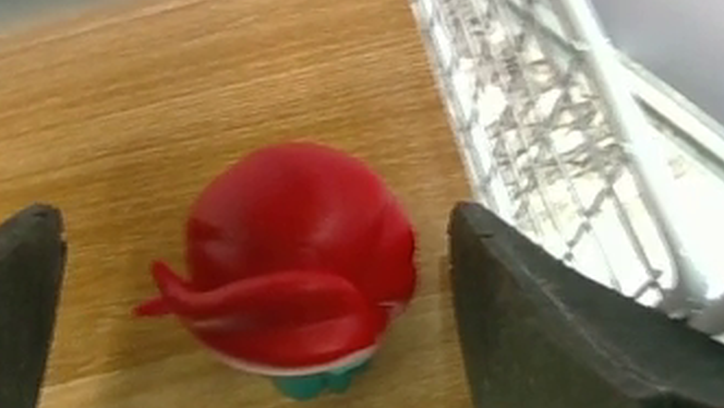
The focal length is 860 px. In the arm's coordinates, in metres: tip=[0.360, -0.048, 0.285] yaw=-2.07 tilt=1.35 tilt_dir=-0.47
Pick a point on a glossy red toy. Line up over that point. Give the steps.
Glossy red toy: pixel (286, 269)
Going straight down, the gripper lands at: (252, 222)
Gap right in the image ~ 0.010 m
Gap up in the image ~ -0.017 m
Image right, in the arm's axes = (cos(yaw), sin(yaw)) = (cos(-2.07), sin(-2.07)) = (-0.479, -0.878)
Image up, in the arm's axes = (-sin(yaw), cos(yaw)) = (0.878, -0.479)
Move = gap right * image right + gap up * image up = 0.010 * (-0.479, -0.878) + (-0.017) * (0.878, -0.479) = (-0.020, -0.001) m
Goal = tip + move = (0.360, -0.048) + (-0.020, -0.001) = (0.340, -0.049) m
Length of the move = sqrt((-0.020)**2 + (-0.001)**2) = 0.02002 m
Already lined up (within 0.02 m)? 0.02002 >= 0.02, so no
